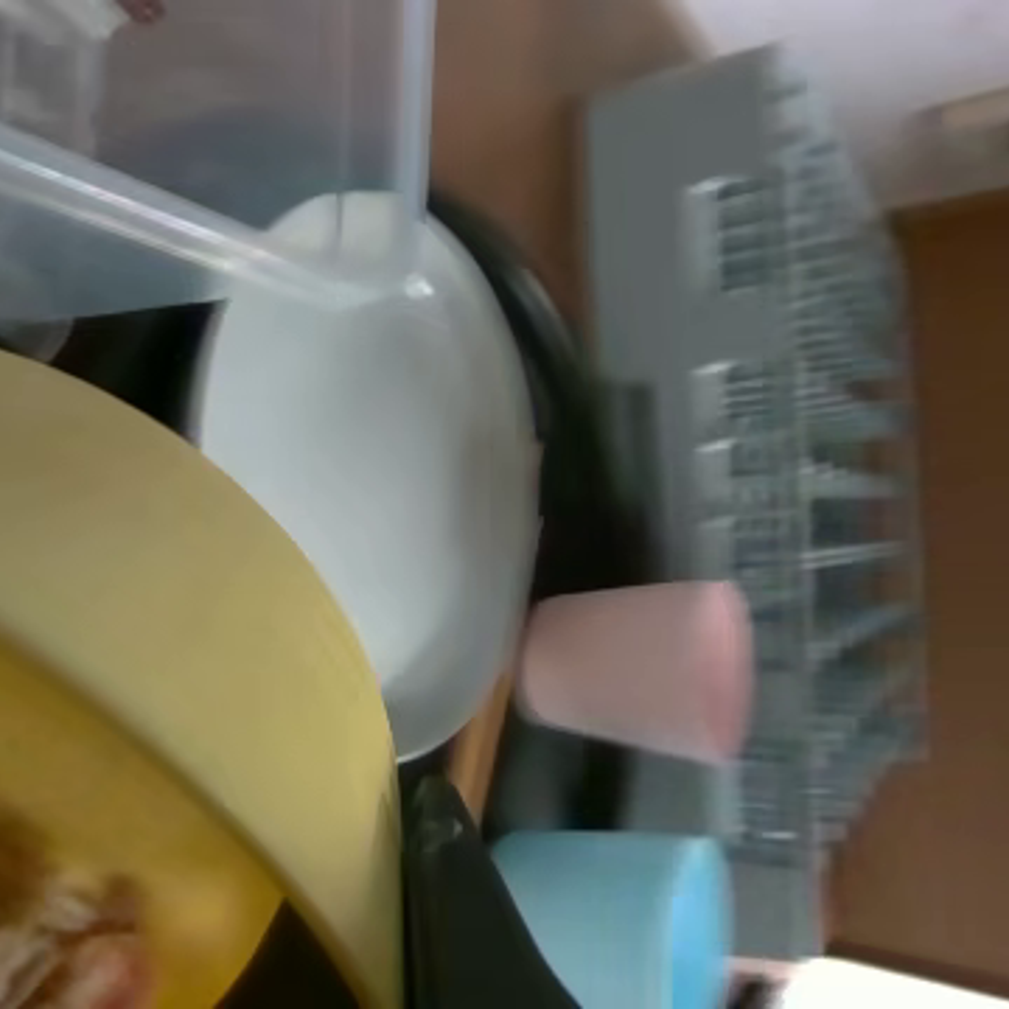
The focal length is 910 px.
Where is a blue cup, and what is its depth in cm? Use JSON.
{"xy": [623, 901], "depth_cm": 33.2}
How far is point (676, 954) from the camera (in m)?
0.33
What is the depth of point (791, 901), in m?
0.44
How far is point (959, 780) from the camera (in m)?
0.94
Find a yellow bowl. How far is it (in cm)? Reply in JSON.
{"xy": [40, 584], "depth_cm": 6.3}
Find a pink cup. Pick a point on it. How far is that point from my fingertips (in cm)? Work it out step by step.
Where the fingertips would meet: pixel (397, 829), depth: about 9.5 cm
Pink cup: pixel (637, 654), depth: about 36.4 cm
Ahead = object depth - fingertip depth = 36.4 - 9.5 = 26.9 cm
Right of the fingertips: about 9.3 cm
Down from the fingertips: about 2.5 cm
Total distance = sqrt(ahead^2 + right^2 + down^2) = sqrt(26.9^2 + 9.3^2 + 2.5^2) = 28.6 cm
